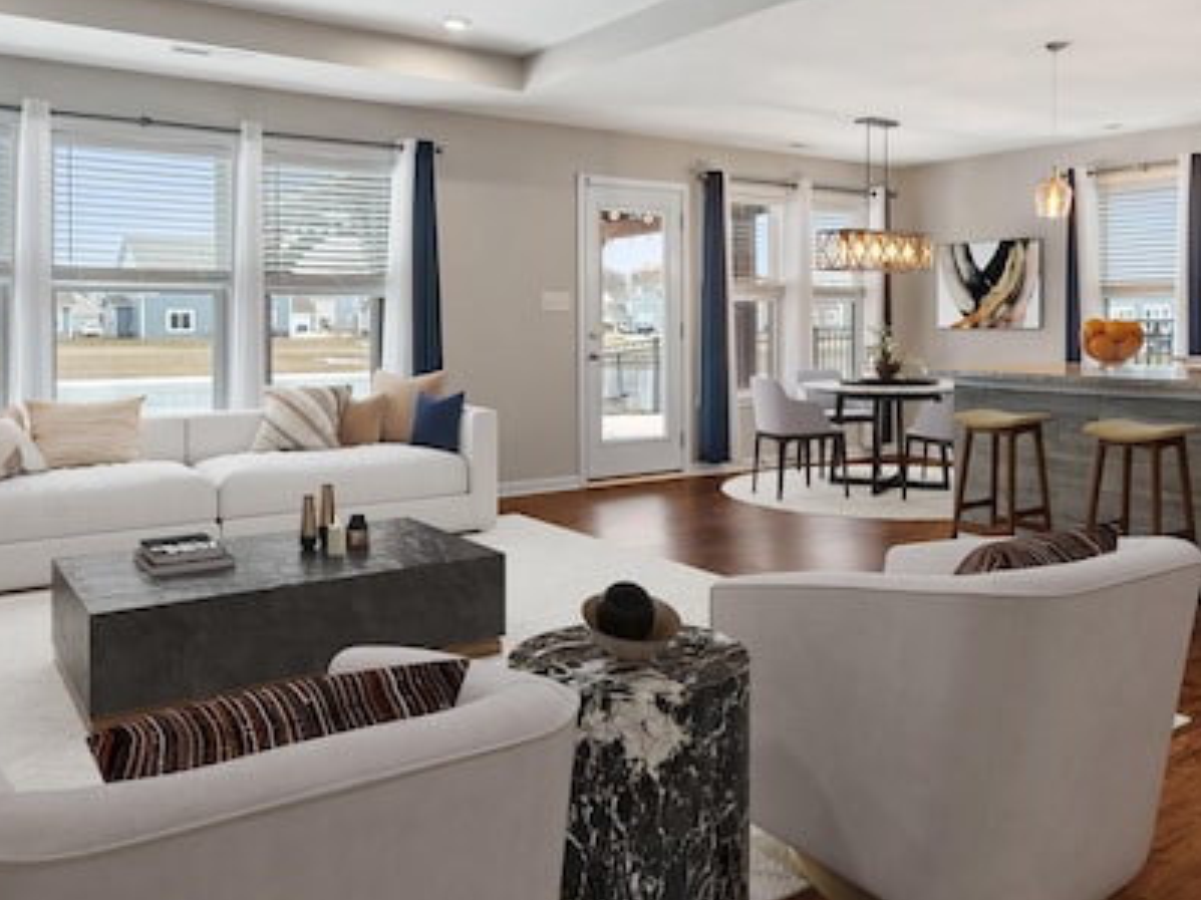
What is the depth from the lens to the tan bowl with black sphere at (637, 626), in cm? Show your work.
Edges: (582, 620), (681, 620)
True size parallel to the image plane ≈ 16.9 cm
Size in the image = 681 - 582 = 99 px
Focal length ≈ 1120 px
Distance = focal length · true size / size in the image = 1120 · 16.9 / 99 = 191.2 cm
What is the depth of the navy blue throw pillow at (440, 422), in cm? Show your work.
Edges: (452, 393), (452, 453)
True size parallel to the image plane ≈ 33.1 cm
Size in the image = 453 - 393 = 60 px
Distance = focal length · true size / size in the image = 1120 · 33.1 / 60 = 617.9 cm
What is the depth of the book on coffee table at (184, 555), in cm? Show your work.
Edges: (134, 561), (229, 550)
True size parallel to the image plane ≈ 31.4 cm
Size in the image = √((229 - 134)² + (561 - 550)²) = 96 px
Distance = focal length · true size / size in the image = 1120 · 31.4 / 96 = 366.3 cm
